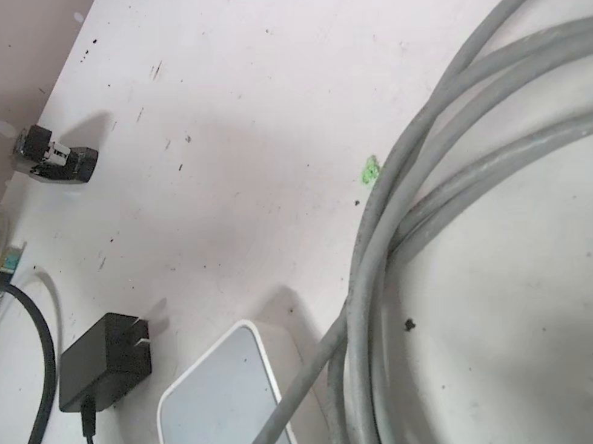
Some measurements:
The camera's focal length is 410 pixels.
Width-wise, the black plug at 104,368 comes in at 4.1 centimetres.
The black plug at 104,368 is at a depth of 21.7 centimetres.
